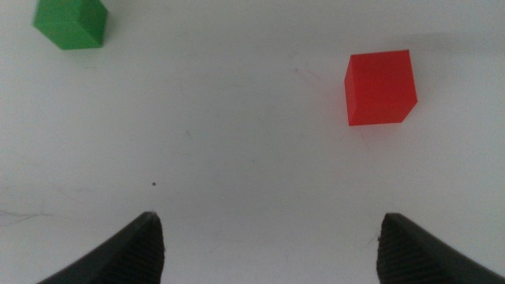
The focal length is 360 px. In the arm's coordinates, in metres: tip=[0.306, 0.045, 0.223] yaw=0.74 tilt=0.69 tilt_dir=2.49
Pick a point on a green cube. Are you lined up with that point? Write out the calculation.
Green cube: at (71, 20)
Where the gripper would land, going straight down: (296, 253)
Offset right in the image: about -0.217 m
Offset up in the image: about 0.224 m
Image right, in the arm's axes = (cos(yaw), sin(yaw)) = (cos(0.74), sin(0.74)) = (0.738, 0.674)
Image up, in the arm's axes = (-sin(yaw), cos(yaw)) = (-0.674, 0.738)
Move = offset right * image right + offset up * image up = -0.217 * (0.738, 0.674) + 0.224 * (-0.674, 0.738) = (-0.311, 0.019) m
Goal = tip + move = (0.306, 0.045) + (-0.311, 0.019) = (-0.005, 0.064) m
Length of the move = sqrt((-0.311)^2 + 0.019^2) = 0.312 m
Lined up (within 0.02 m)? 0.312 >= 0.02, so no
